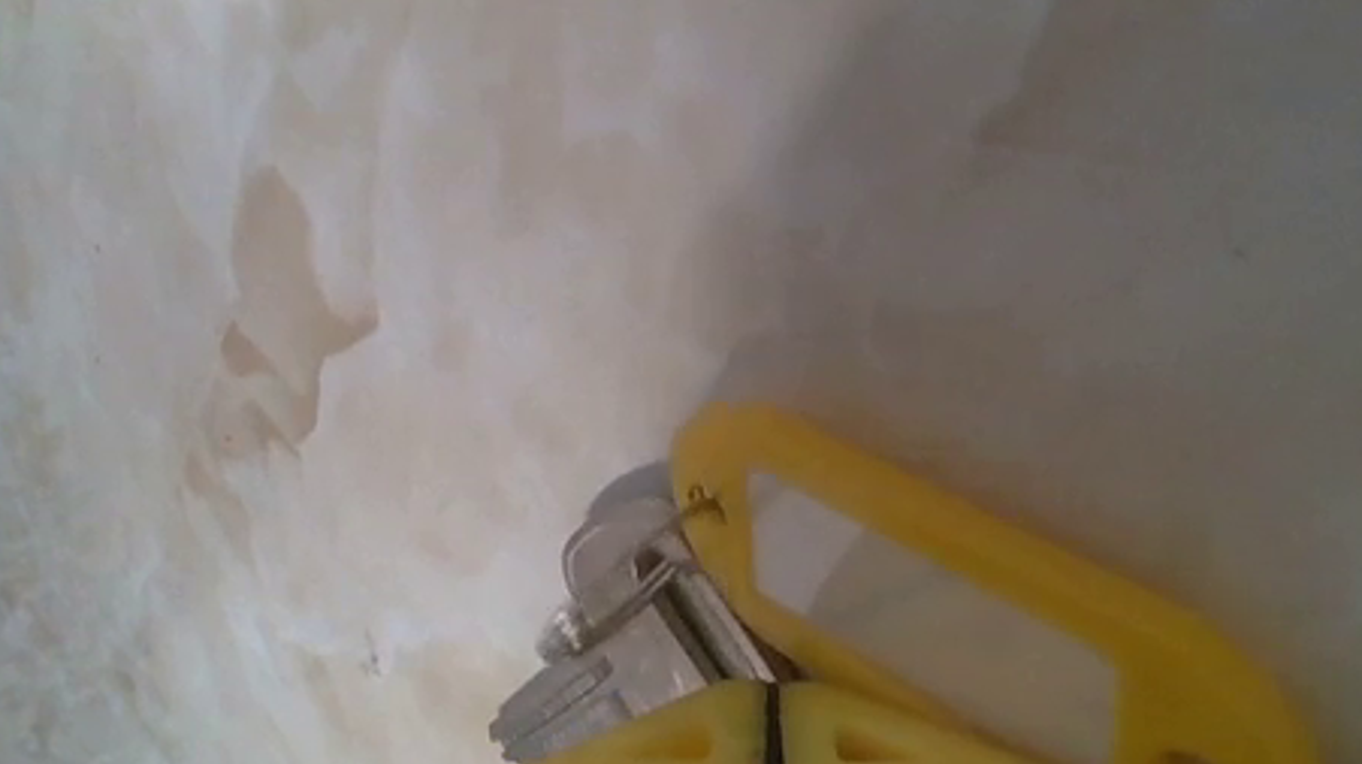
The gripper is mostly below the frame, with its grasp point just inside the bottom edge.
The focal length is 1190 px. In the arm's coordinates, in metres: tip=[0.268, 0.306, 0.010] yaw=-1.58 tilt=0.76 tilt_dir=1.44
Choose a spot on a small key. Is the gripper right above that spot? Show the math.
Small key: pixel (599, 614)
Where the gripper would land: (801, 729)
Gap right in the picture: about -0.023 m
Gap up in the picture: about 0.002 m
Picture right, in the arm's axes = (cos(yaw), sin(yaw)) = (cos(-1.58), sin(-1.58)) = (-0.009, -1.000)
Picture up, in the arm's axes = (-sin(yaw), cos(yaw)) = (1.000, -0.009)
Move = gap right * picture right + gap up * picture up = -0.023 * (-0.009, -1.000) + 0.002 * (1.000, -0.009) = (0.002, 0.023) m
Goal = tip + move = (0.268, 0.306) + (0.002, 0.023) = (0.270, 0.329) m
Distance to move = sqrt(0.002^2 + 0.023^2) = 0.023 m
Lined up (within 0.02 m)? 0.023 >= 0.02, so no
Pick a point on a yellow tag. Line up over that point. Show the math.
Yellow tag: pixel (943, 617)
Where the gripper would land: (801, 729)
Gap right in the picture: about 0.014 m
Gap up in the picture: about 0.019 m
Picture right, in the arm's axes = (cos(yaw), sin(yaw)) = (cos(-1.58), sin(-1.58)) = (-0.009, -1.000)
Picture up, in the arm's axes = (-sin(yaw), cos(yaw)) = (1.000, -0.009)
Move = gap right * picture right + gap up * picture up = 0.014 * (-0.009, -1.000) + 0.019 * (1.000, -0.009) = (0.019, -0.014) m
Goal = tip + move = (0.268, 0.306) + (0.019, -0.014) = (0.287, 0.292) m
Distance to move = sqrt(0.019^2 + (-0.014)^2) = 0.024 m
Lined up before the move (within 0.02 m)? 0.024 >= 0.02, so no
